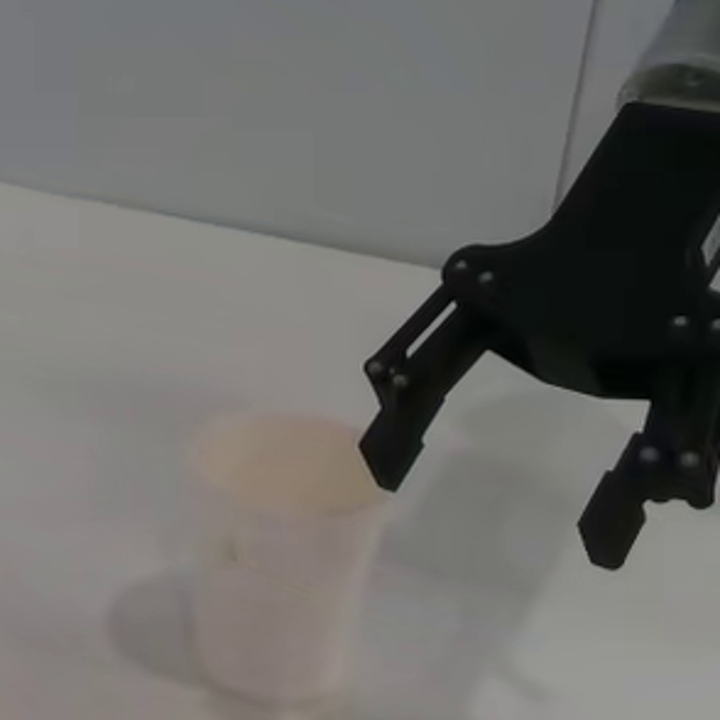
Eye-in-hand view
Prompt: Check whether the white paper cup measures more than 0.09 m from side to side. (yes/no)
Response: No.

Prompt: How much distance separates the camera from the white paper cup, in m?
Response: 0.532 m.

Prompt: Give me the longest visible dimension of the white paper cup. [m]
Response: 0.097 m.

